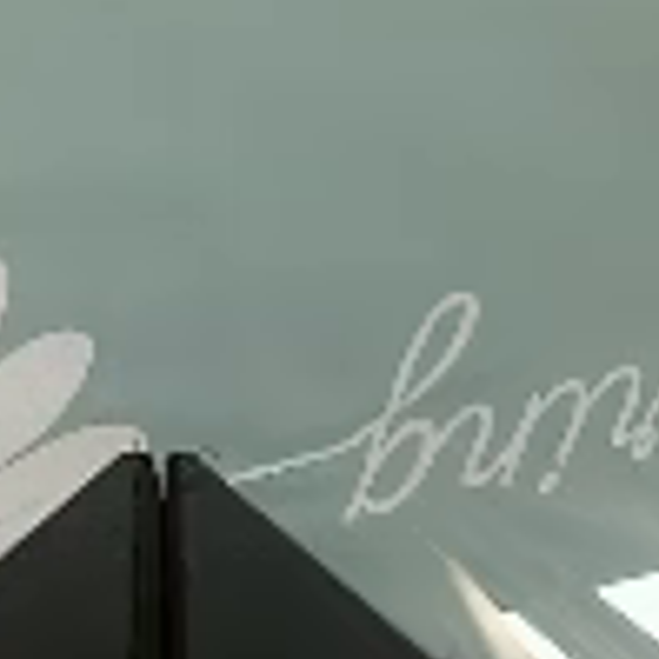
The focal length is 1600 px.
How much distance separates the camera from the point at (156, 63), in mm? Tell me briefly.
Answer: Somewhere near 257 mm.
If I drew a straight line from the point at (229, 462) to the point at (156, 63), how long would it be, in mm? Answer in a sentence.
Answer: My estimate is 70 mm.
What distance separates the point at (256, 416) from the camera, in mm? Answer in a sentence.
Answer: I'd say 277 mm.
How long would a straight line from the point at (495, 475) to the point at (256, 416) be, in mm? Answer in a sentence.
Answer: It comes to 48 mm.
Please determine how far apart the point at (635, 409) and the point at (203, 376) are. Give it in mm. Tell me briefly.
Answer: Approximately 84 mm.
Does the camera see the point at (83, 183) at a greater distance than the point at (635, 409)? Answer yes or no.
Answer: No
